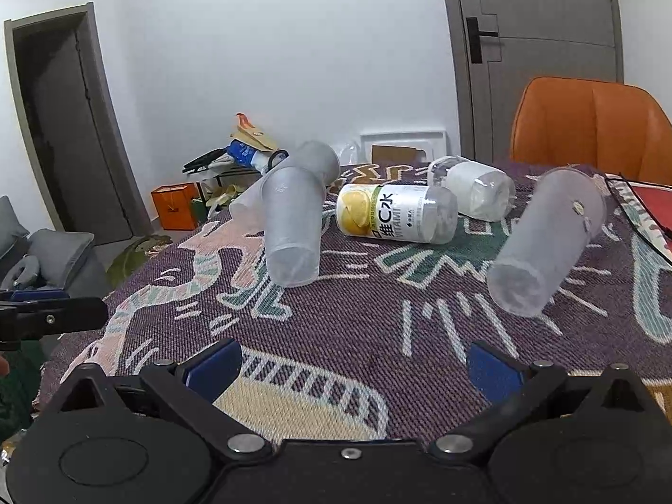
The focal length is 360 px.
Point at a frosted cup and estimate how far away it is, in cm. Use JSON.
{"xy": [564, 214], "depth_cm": 26.8}
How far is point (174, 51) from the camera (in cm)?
183.0
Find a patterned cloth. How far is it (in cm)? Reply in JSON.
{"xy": [360, 353], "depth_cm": 26.0}
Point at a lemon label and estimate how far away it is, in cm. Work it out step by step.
Position in the image: (377, 211)
Edge pixels: (383, 238), (386, 185)
Apparent span = sqrt((386 - 383)**2 + (238 - 185)**2) = 53 px
Physical span ~ 5.8 cm
Distance from the camera = focal length * physical span / apparent span = 360 * 5.8 / 53 = 39.4 cm
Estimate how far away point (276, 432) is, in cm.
20.9
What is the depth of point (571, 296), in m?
0.264
